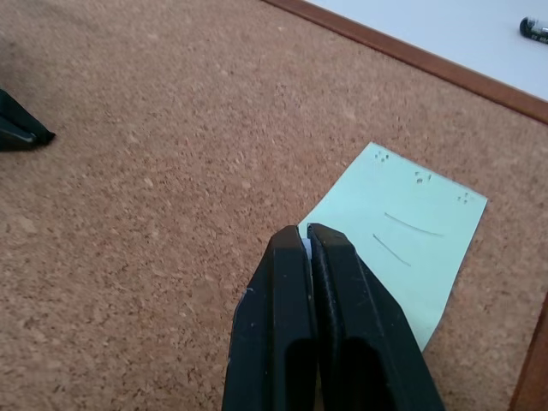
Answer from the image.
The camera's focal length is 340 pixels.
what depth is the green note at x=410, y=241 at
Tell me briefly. The camera sees the green note at x=410, y=241 at a depth of 11.7 cm.
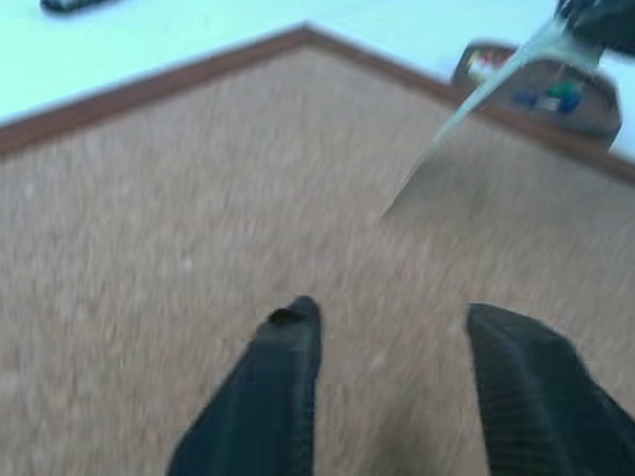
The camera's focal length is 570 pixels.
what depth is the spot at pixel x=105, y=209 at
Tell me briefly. The camera sees the spot at pixel x=105, y=209 at a depth of 18.5 cm.
